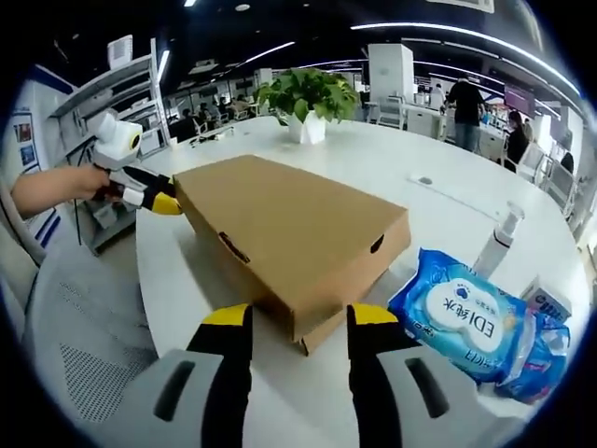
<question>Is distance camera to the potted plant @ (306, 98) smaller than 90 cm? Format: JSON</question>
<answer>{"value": true}</answer>
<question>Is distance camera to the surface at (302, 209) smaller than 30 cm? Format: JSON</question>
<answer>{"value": true}</answer>
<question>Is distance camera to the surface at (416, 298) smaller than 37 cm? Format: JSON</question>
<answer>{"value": true}</answer>
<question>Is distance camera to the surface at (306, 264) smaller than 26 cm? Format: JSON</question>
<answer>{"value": true}</answer>
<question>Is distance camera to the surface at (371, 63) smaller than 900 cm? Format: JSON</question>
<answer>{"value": true}</answer>
